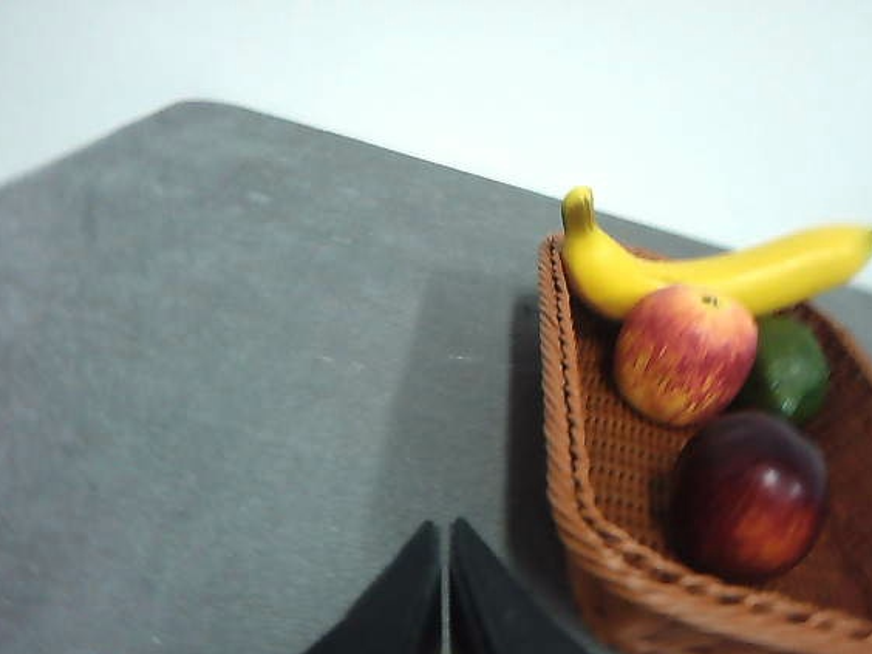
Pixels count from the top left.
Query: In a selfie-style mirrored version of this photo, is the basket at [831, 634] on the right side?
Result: No.
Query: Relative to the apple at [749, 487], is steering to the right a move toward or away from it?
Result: Toward.
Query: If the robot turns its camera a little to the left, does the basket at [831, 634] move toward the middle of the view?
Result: No.
